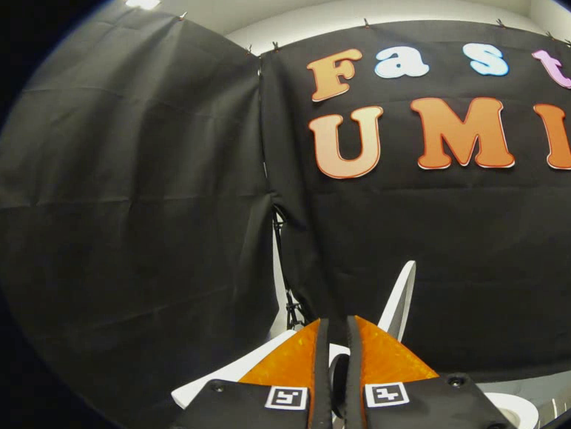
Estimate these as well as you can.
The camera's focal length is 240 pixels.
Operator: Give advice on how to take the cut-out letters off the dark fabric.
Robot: Peel each letter off slowly from its edges so that it doesn't bend or tear.
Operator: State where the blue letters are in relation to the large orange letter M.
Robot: Above it
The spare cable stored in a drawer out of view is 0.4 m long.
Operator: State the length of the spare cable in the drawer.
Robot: The spare cable is 0.4 m long.
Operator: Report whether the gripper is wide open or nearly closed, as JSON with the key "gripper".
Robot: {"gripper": "nearly closed"}
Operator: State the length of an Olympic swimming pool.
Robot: An Olympic swimming pool is 50 metres long.
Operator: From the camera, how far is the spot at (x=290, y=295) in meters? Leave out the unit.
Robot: 1.278
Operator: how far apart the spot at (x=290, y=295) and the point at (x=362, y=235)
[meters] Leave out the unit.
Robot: 0.586
